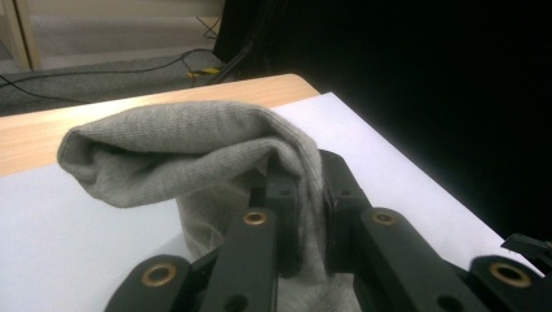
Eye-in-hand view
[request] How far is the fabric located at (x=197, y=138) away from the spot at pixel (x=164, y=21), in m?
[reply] ~2.069 m
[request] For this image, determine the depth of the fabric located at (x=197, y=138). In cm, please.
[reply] The camera is 9.0 cm from the fabric located at (x=197, y=138).
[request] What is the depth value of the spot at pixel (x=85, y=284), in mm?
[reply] About 219 mm.
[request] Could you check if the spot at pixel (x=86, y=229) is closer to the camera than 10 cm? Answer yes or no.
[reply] No.
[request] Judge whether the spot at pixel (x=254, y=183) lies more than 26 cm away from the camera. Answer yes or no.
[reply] No.
